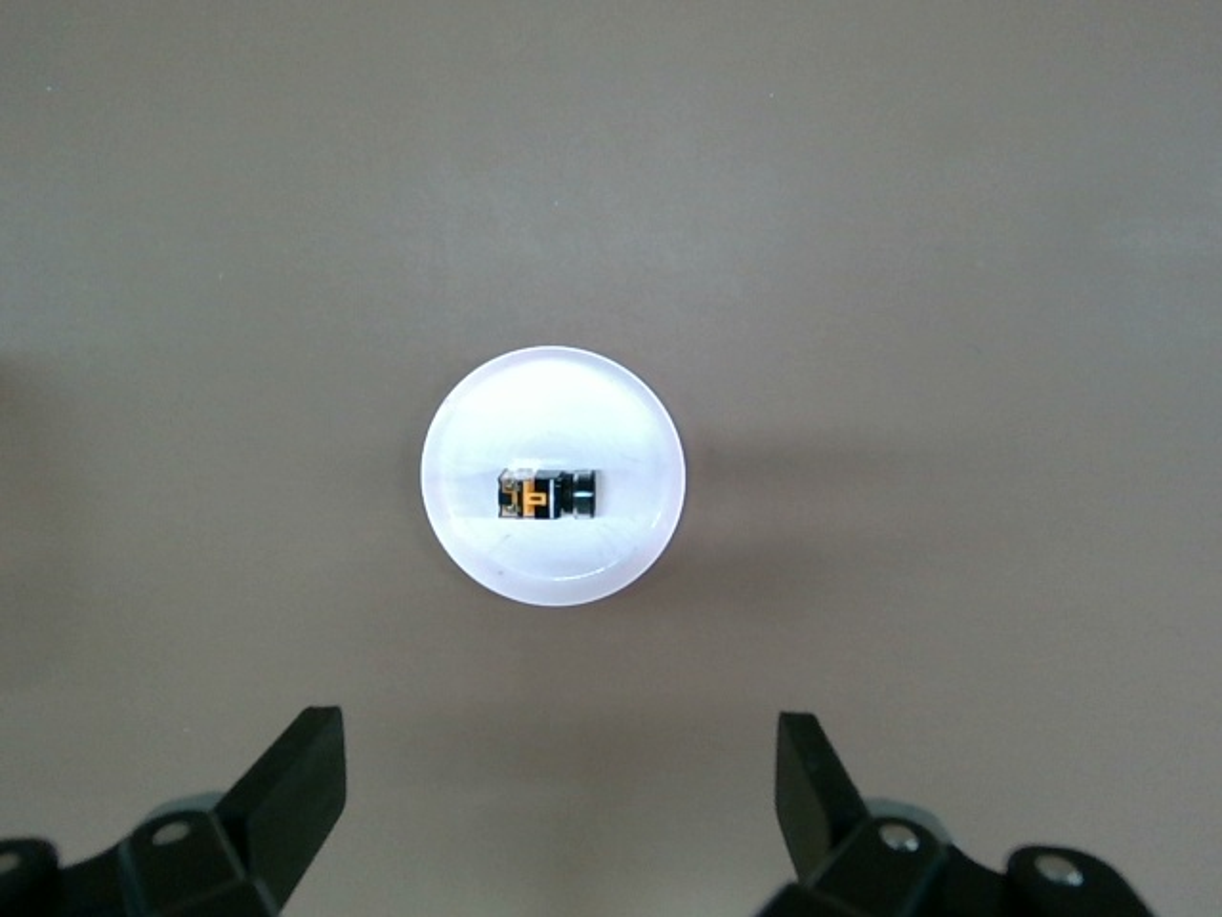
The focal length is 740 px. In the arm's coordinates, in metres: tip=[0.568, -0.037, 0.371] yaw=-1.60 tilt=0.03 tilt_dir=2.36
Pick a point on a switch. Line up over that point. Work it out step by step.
Switch: pixel (548, 493)
Spot straight below the gripper: (607, 473)
Offset right in the image: about -0.038 m
Offset up in the image: about -0.009 m
Image right, in the arm's axes = (cos(yaw), sin(yaw)) = (cos(-1.60), sin(-1.60)) = (-0.029, -1.000)
Image up, in the arm's axes = (-sin(yaw), cos(yaw)) = (1.000, -0.029)
Move = offset right * image right + offset up * image up = -0.038 * (-0.029, -1.000) + (-0.009) * (1.000, -0.029) = (-0.008, 0.038) m
Goal = tip + move = (0.568, -0.037) + (-0.008, 0.038) = (0.560, 0.001) m
Distance to move = sqrt((-0.008)^2 + 0.038^2) = 0.039 m
Already lined up (within 0.02 m)? 0.039 >= 0.02, so no
